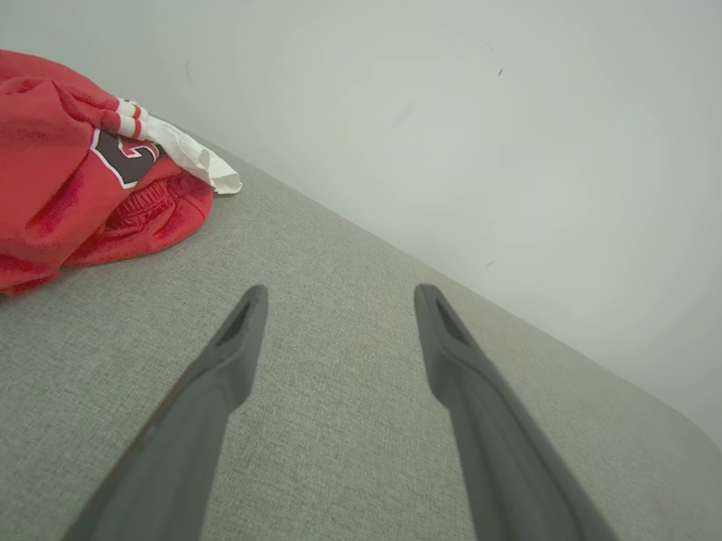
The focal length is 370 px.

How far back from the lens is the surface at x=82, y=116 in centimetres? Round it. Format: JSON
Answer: {"answer_cm": 20}
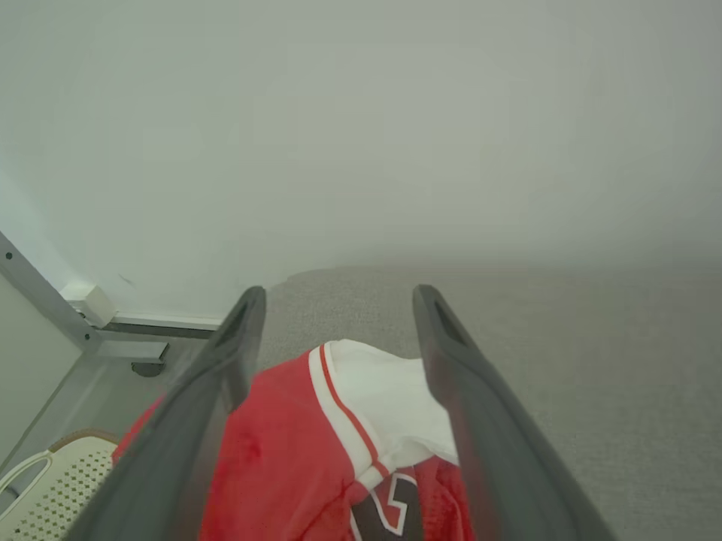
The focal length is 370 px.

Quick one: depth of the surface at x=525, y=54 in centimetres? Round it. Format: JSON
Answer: {"answer_cm": 37}
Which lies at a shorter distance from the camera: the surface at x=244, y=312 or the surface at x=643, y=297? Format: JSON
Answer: {"answer": "surface at x=244, y=312"}
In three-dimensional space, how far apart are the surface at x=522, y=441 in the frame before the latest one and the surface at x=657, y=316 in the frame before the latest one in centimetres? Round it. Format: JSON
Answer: {"answer_cm": 81}
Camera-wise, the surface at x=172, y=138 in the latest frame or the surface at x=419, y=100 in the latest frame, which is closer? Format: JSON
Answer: {"answer": "surface at x=419, y=100 in the latest frame"}
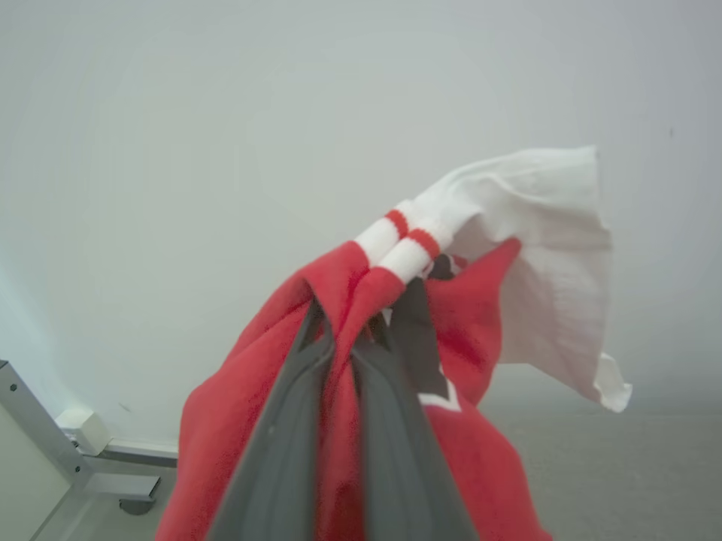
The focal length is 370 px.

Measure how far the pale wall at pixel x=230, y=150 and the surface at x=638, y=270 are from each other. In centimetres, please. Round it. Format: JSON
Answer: {"answer_cm": 49}
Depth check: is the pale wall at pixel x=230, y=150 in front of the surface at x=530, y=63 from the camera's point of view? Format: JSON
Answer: {"answer": false}
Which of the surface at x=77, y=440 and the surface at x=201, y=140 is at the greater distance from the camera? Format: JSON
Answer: {"answer": "surface at x=77, y=440"}
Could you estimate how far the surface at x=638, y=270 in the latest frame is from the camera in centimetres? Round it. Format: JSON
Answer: {"answer_cm": 41}
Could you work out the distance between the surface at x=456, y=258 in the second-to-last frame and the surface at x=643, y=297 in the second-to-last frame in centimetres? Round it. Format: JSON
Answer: {"answer_cm": 24}
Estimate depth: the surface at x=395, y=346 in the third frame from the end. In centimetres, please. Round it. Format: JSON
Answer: {"answer_cm": 31}
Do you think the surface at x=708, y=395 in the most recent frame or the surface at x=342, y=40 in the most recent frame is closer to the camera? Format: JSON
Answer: {"answer": "surface at x=342, y=40 in the most recent frame"}
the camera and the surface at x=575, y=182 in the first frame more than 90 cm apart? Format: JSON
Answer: {"answer": false}
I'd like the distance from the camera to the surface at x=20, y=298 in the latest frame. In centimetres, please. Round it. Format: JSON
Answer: {"answer_cm": 56}
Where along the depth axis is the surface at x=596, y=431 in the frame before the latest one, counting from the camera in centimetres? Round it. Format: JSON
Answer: {"answer_cm": 23}
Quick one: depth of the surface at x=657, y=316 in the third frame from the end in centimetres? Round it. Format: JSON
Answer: {"answer_cm": 68}
